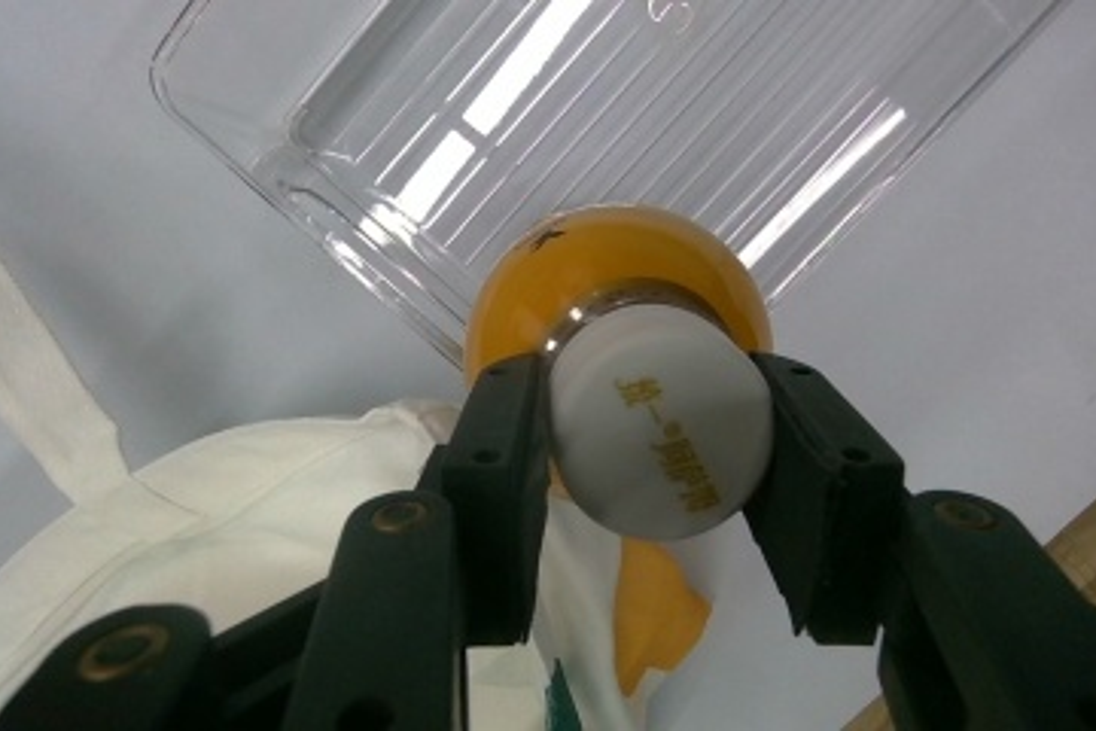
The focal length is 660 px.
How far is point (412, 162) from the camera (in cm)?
23.9
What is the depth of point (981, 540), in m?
0.066
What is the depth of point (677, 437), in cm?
9.0
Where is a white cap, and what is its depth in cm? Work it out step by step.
Position in the image: (659, 394)
Edge pixels: (662, 306), (662, 537)
Apparent size = 537 - 306 = 231 px
True size: about 3.2 cm
Depth = focal length * true size / apparent size = 660 * 3.2 / 231 = 9.1 cm
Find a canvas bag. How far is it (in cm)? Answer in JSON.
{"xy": [202, 531], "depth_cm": 22.4}
